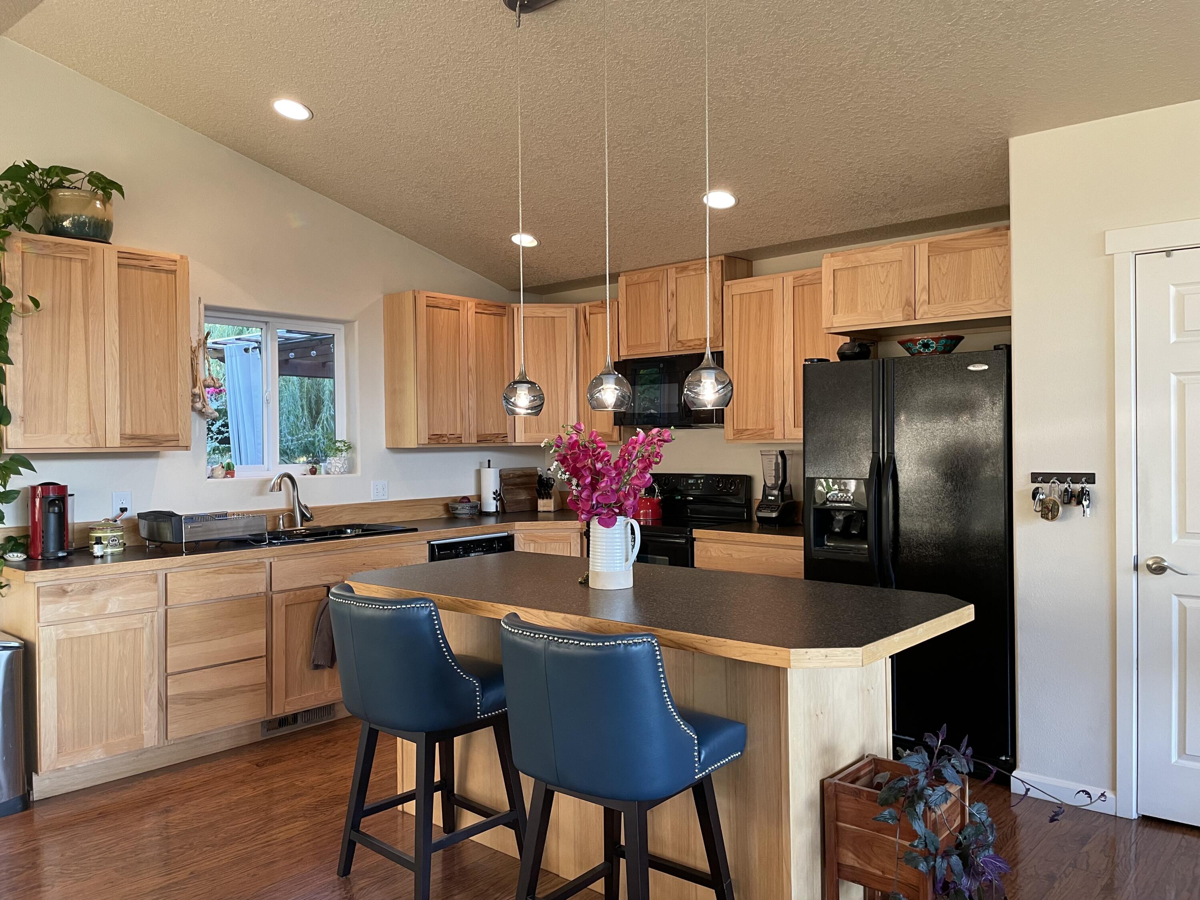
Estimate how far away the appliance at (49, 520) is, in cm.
386.8
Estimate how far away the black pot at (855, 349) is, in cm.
418.0
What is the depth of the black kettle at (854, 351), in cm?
418.0
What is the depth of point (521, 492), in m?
6.149
